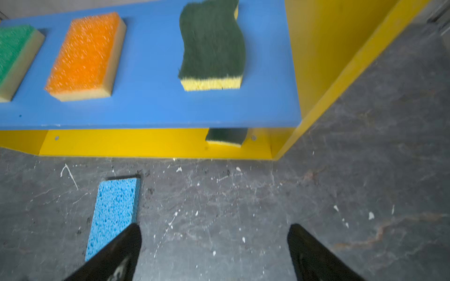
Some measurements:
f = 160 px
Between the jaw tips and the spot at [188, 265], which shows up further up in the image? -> the jaw tips
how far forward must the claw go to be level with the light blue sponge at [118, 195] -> 15.5 centimetres
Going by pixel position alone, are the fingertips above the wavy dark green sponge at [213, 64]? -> no
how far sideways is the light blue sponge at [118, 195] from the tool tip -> 17.3 centimetres left
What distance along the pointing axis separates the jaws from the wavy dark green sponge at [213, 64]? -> 11.5 centimetres
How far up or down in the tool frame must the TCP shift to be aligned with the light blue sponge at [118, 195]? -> 12.5 centimetres down
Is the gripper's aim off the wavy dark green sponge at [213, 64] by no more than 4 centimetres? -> no
